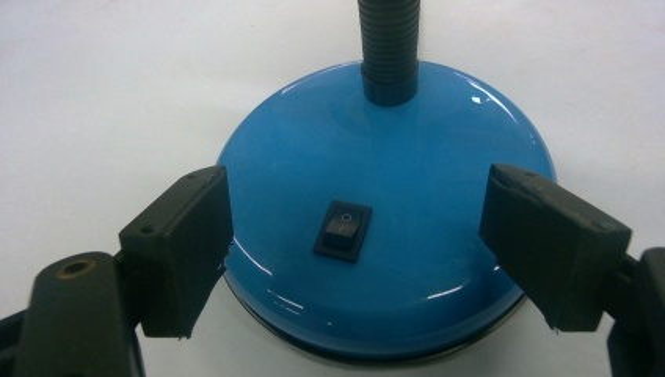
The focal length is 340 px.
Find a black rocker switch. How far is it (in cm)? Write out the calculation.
Location: (347, 215)
Edges: (335, 256), (350, 205)
Apparent size = √((350 − 335)² + (256 − 205)²) = 53 px
True size ≈ 1.9 cm
Distance = focal length × true size / apparent size = 340 × 1.9 / 53 = 12.2 cm
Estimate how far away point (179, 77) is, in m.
0.23
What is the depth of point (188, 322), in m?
0.07
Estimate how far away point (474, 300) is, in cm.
10.4
